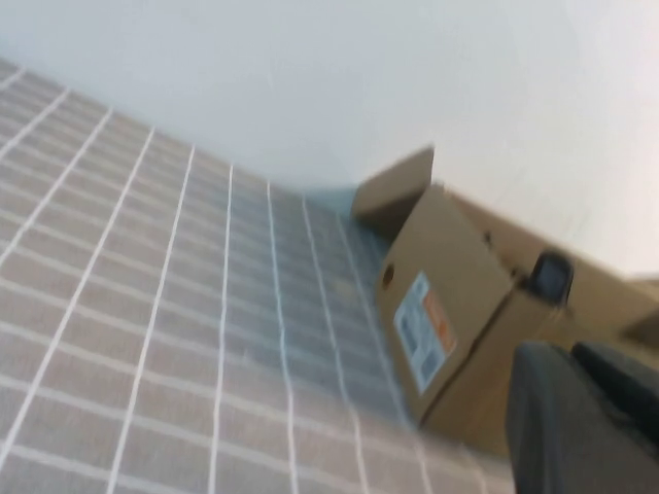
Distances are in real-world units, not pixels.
**What's the spatial distance between the spot at column 437, row 208 and the spot at column 123, row 188?**
273 mm

**The spot at column 137, row 204 closer than the spot at column 158, row 277?**
No

**Estimate the distance that separates the spot at column 406, row 249 and the spot at column 47, row 208.**
299 mm

**Assess if the spot at column 47, row 208 is at a larger distance from the camera than the spot at column 123, row 188.**
No

**How far is the spot at column 406, row 249 from me, looking through this camera?**
571 mm

**please estimate depth for the spot at column 437, row 208**
548 mm

**distance camera the spot at column 356, row 34**
676 mm

